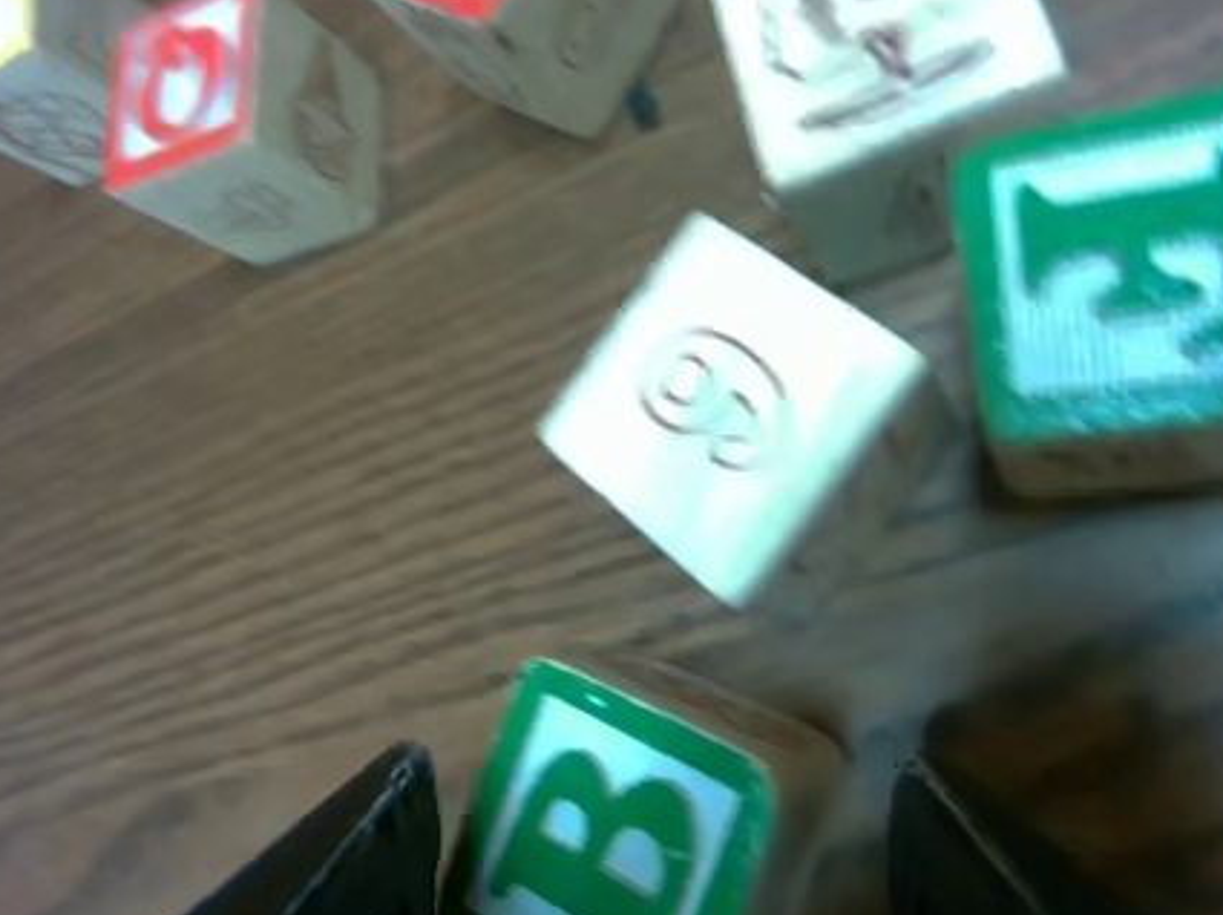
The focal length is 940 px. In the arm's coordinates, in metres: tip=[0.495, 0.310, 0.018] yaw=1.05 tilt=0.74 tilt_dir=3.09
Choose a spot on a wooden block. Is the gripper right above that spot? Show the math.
Wooden block: pixel (243, 142)
Spot straight below the gripper: (657, 795)
Offset right in the image ≈ -0.064 m
Offset up in the image ≈ 0.085 m
Image right, in the arm's axes = (cos(yaw), sin(yaw)) = (cos(1.05), sin(1.05)) = (0.498, 0.867)
Image up, in the arm's axes = (-sin(yaw), cos(yaw)) = (-0.867, 0.498)
Move = offset right · image right + offset up · image up = -0.064 · (0.498, 0.867) + 0.085 · (-0.867, 0.498) = (-0.106, -0.013) m
Target = tip + move = (0.495, 0.310) + (-0.106, -0.013) = (0.389, 0.297) m
Length of the move = √((-0.106)² + (-0.013)²) = 0.107 m
Lined up (within 0.02 m)? 0.107 ≥ 0.02, so no
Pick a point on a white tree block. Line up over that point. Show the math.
White tree block: pixel (746, 418)
Spot straight below the gripper: (657, 795)
Offset right in the image ≈ 0.011 m
Offset up in the image ≈ 0.036 m
Image right, in the arm's axes = (cos(yaw), sin(yaw)) = (cos(1.05), sin(1.05)) = (0.498, 0.867)
Image up, in the arm's axes = (-sin(yaw), cos(yaw)) = (-0.867, 0.498)
Move = offset right · image right + offset up · image up = 0.011 · (0.498, 0.867) + 0.036 · (-0.867, 0.498) = (-0.026, 0.027) m
Target = tip + move = (0.495, 0.310) + (-0.026, 0.027) = (0.469, 0.337) m
Length of the move = √((-0.026)² + 0.027²) = 0.037 m
Lined up to begin with (within 0.02 m)? 0.037 ≥ 0.02, so no
